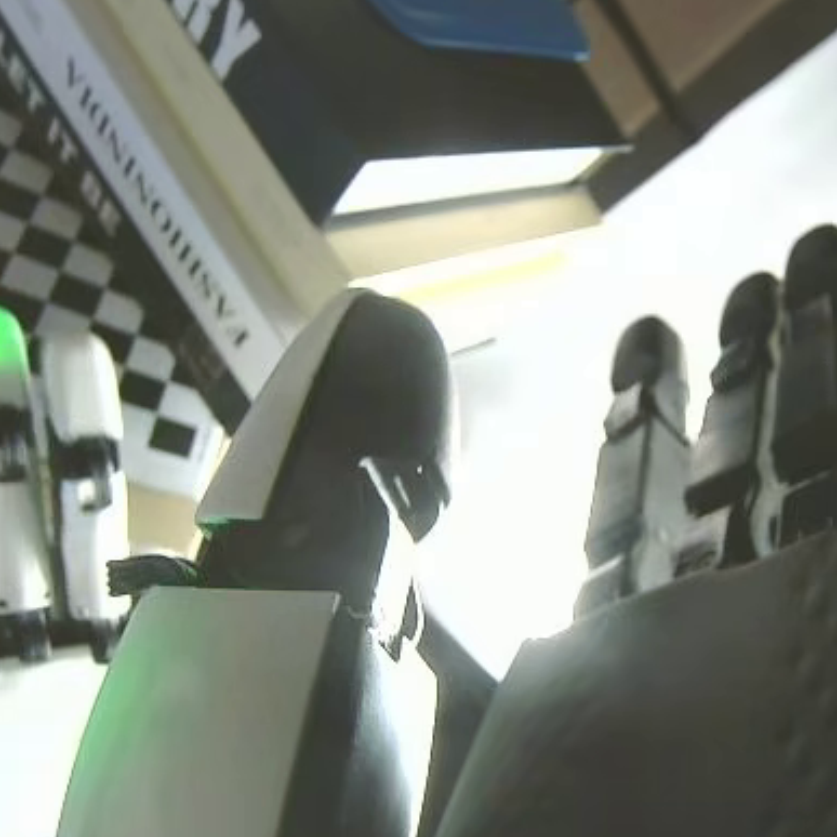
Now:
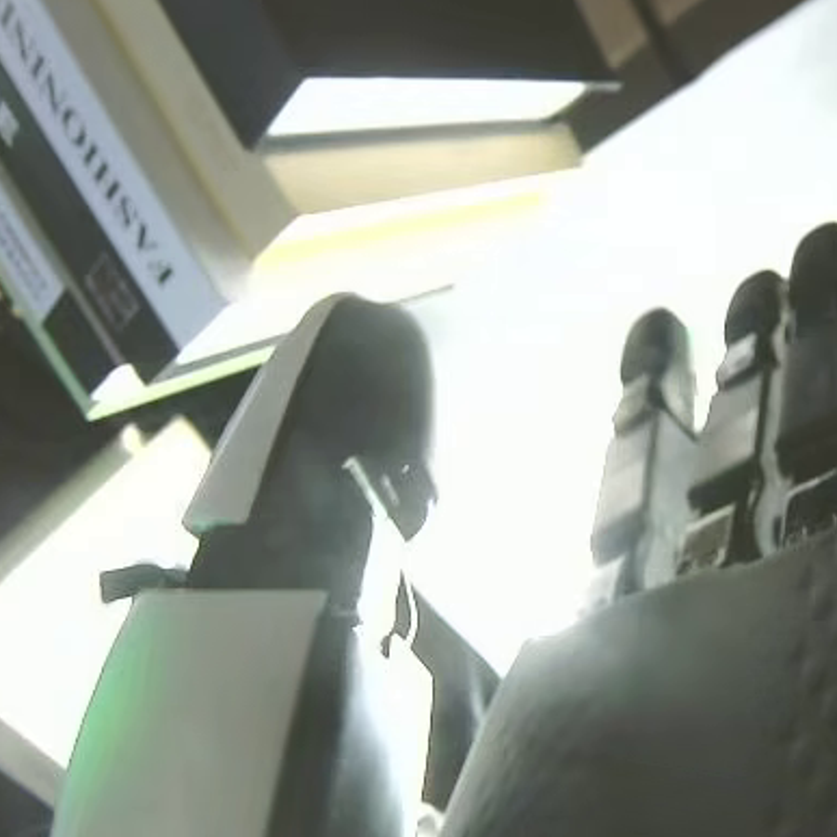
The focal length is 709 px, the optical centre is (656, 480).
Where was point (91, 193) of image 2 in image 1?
[176, 271]
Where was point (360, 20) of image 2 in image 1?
[405, 111]
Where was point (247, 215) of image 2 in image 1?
[305, 282]
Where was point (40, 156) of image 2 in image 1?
[134, 243]
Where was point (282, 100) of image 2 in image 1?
[345, 183]
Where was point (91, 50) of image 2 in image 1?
[177, 149]
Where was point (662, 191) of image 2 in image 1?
[679, 241]
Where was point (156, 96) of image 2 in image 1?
[233, 185]
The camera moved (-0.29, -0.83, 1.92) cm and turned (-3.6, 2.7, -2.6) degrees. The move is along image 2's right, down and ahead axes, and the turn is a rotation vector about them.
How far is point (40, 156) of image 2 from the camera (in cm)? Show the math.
In image 1: (134, 243)
Lens distortion: too large to triangulate
Estimated depth: about 21.2 cm
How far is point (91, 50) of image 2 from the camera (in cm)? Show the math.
In image 1: (177, 149)
Lens distortion: too large to triangulate
Estimated depth: about 18.8 cm
